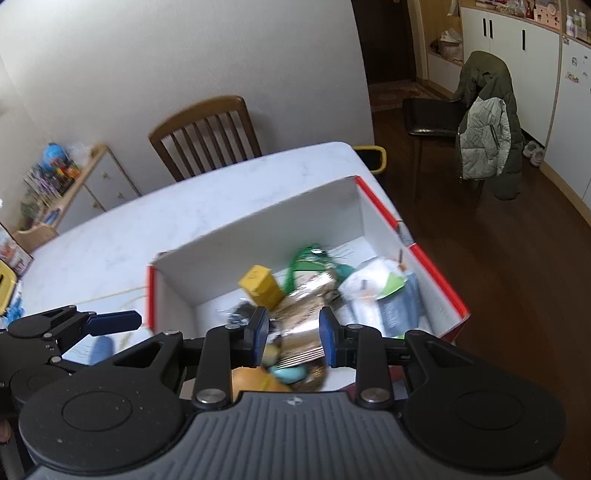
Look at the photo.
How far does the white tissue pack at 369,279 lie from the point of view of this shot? Approx. 0.276 m.
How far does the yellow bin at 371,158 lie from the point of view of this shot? Approx. 1.317 m.
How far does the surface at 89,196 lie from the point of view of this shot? Approx. 0.947 m.
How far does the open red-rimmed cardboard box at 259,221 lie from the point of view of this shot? Approx. 0.328 m.
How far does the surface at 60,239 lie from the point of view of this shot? Approx. 0.691 m.
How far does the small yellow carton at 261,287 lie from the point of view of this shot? Approx. 0.291 m.
